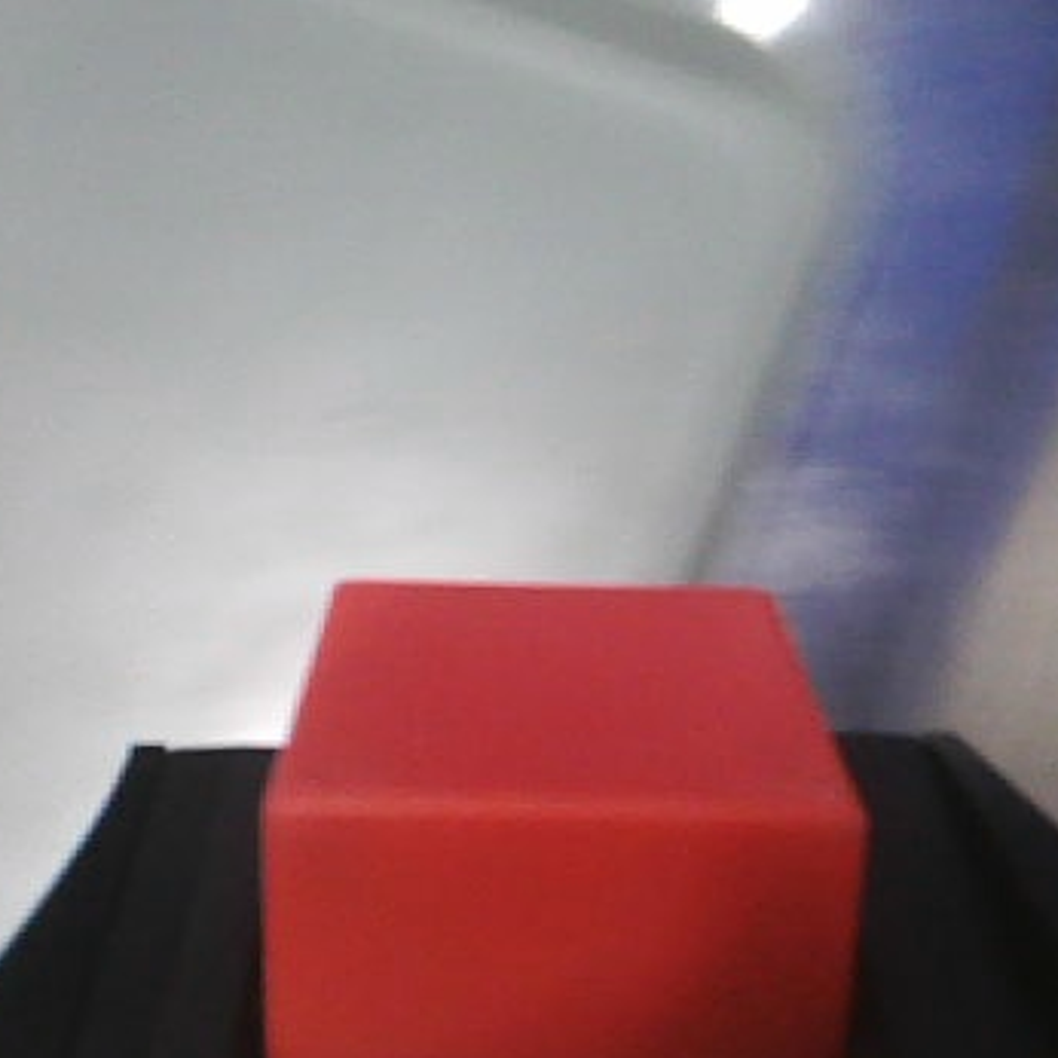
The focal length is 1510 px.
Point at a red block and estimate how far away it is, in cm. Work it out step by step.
Location: (564, 824)
Endpoints: (267, 902), (857, 902)
Span in the image = 857 - 267 = 590 px
True span ≈ 3.2 cm
Depth = focal length · true span / span in the image = 1510 · 3.2 / 590 = 8.2 cm
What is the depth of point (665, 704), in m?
0.093
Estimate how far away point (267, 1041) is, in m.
0.083
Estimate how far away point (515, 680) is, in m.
0.095
